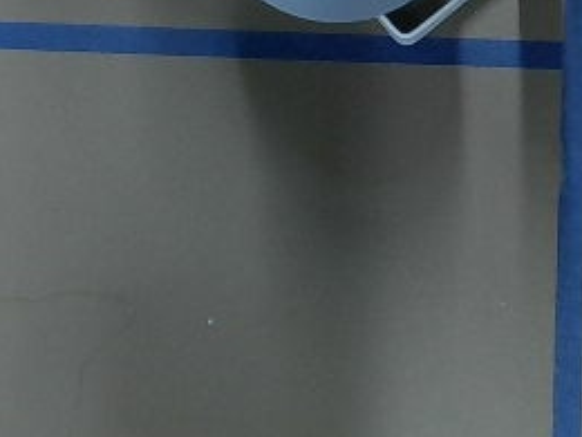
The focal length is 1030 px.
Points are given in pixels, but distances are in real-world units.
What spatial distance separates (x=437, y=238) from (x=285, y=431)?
85 millimetres

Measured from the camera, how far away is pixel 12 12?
38.3cm

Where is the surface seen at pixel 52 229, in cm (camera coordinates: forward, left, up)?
(38.1, 8.3, -0.3)

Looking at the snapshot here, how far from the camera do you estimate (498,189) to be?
0.360 metres

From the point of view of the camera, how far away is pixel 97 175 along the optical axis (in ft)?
1.244

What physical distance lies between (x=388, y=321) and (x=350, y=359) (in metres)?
0.019

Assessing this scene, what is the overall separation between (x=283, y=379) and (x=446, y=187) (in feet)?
0.288

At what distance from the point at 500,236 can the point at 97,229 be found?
0.142 meters

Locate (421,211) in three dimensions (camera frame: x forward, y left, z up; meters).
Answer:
(0.364, -0.046, 0.002)

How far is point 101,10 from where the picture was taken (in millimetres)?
379

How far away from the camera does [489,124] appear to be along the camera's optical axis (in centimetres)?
36.1

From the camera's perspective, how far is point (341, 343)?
0.368m

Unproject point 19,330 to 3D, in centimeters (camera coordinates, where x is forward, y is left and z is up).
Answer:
(38.3, 9.4, -3.8)

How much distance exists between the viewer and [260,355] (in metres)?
0.372

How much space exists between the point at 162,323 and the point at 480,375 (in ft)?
0.369

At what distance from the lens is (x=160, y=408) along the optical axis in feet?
1.235

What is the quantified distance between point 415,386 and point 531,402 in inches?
1.60

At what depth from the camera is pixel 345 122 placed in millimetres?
367
